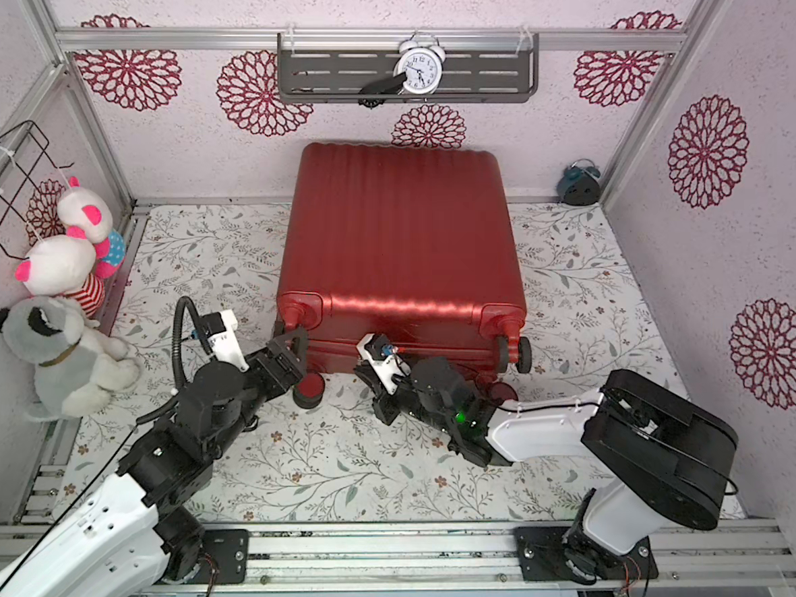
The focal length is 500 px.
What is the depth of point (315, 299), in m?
0.768
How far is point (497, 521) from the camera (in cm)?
79.4
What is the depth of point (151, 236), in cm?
116.7
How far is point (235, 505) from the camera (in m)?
0.805
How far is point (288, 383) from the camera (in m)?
0.672
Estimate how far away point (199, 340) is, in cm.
66.0
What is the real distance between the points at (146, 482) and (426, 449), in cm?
48.9
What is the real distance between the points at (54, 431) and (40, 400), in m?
0.073
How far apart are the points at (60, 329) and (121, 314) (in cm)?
22.8
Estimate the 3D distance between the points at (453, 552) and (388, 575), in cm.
10.7
